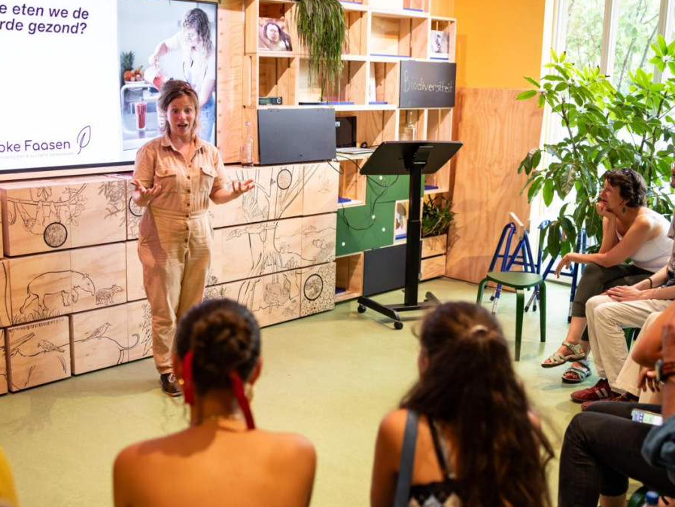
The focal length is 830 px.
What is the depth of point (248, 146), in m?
4.973
